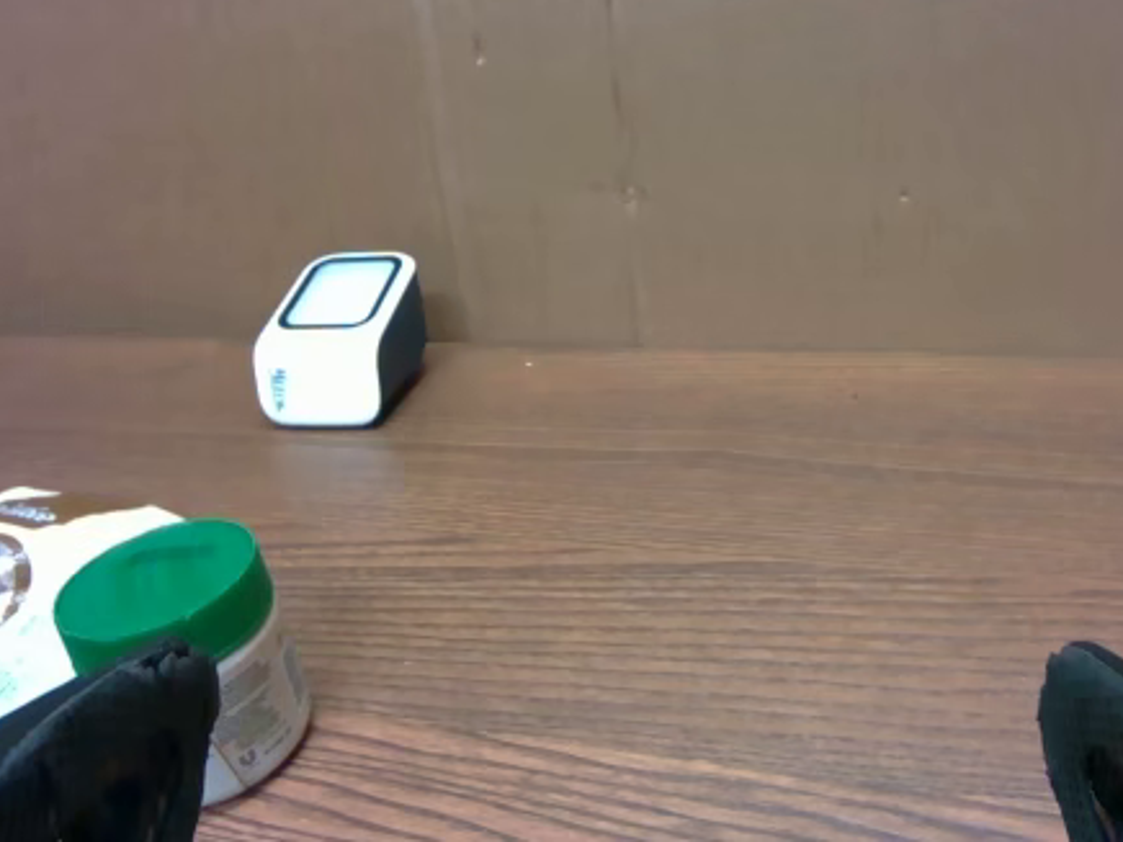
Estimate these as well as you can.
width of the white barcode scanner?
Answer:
around 4.4 inches
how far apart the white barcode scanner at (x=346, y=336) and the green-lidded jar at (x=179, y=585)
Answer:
around 11.3 inches
